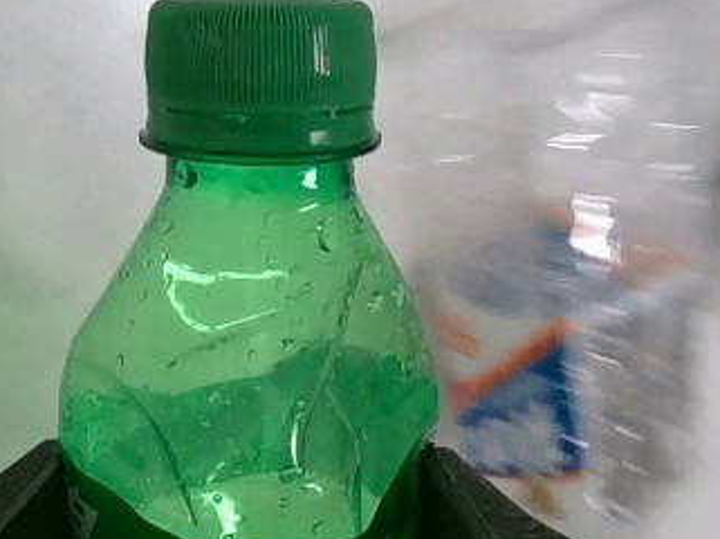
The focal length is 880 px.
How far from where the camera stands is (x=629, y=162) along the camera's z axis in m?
0.340

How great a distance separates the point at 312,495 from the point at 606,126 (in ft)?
0.812

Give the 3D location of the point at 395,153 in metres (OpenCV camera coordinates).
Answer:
(0.010, -0.033, 0.265)

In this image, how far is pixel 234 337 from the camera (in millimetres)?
111

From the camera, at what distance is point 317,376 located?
4.45 inches

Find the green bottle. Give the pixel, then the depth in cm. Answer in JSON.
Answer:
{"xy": [245, 488], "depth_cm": 10.8}

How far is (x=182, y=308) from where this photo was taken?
0.112 meters

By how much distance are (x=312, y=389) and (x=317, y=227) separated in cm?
2.1

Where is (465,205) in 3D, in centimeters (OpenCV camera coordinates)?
(3.3, -2.0, 29.0)

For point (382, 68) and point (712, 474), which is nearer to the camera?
point (382, 68)

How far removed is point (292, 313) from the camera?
0.370 feet

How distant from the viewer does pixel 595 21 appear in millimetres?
310

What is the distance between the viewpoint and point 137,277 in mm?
118

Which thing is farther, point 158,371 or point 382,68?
point 382,68

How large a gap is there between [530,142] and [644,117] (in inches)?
2.43

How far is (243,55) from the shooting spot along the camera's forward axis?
0.350 ft

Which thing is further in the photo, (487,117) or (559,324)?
(487,117)

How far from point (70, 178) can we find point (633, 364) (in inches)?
6.33
